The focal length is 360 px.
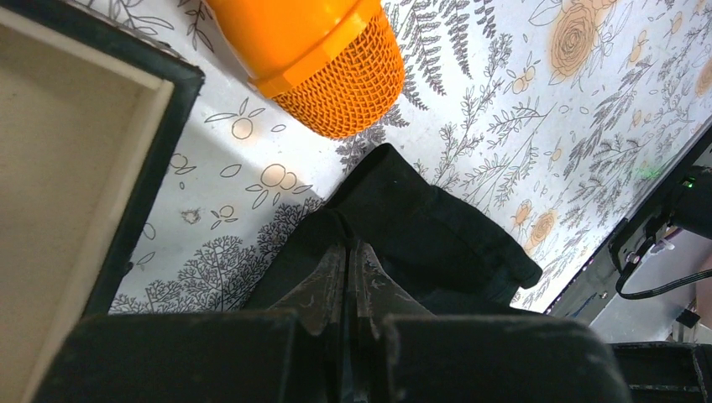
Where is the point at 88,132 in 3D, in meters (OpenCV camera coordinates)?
(-0.084, -0.023, 0.112)

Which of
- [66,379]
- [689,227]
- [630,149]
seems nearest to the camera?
[66,379]

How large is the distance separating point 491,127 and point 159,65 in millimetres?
180

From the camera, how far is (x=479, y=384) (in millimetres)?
30

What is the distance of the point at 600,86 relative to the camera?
0.248 meters

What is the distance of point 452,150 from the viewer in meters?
0.202

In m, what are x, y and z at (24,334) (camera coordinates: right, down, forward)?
(-0.118, 0.046, 0.127)

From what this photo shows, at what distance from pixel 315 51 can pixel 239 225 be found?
0.089 m

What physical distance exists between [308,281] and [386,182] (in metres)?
0.091

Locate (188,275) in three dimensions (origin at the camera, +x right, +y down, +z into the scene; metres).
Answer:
(-0.073, 0.030, 0.155)

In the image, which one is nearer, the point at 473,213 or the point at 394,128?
the point at 394,128

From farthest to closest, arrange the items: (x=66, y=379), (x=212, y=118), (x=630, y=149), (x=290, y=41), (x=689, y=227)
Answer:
1. (x=689, y=227)
2. (x=630, y=149)
3. (x=212, y=118)
4. (x=290, y=41)
5. (x=66, y=379)

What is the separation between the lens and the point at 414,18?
0.157 m

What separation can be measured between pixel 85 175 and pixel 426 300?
0.654ft

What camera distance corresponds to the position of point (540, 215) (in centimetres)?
28.0

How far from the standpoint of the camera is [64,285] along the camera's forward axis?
12.7 centimetres

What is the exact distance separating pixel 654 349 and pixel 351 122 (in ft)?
0.744

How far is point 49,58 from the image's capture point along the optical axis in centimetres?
10.1

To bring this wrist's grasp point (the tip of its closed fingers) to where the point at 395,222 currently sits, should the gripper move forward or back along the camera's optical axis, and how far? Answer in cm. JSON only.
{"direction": "forward", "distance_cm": 4.6}

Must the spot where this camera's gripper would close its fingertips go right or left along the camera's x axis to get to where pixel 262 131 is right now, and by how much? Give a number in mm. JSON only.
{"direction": "left", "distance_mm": 36}

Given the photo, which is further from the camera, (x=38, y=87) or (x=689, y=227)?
(x=689, y=227)

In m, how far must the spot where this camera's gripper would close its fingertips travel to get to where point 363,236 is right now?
0.036

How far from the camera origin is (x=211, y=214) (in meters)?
0.148

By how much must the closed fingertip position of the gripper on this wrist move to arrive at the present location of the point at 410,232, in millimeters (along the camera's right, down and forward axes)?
(32, -3, 57)

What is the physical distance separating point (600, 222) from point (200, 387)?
0.398 meters

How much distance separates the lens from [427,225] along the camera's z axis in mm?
210

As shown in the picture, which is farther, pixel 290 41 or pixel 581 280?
pixel 581 280
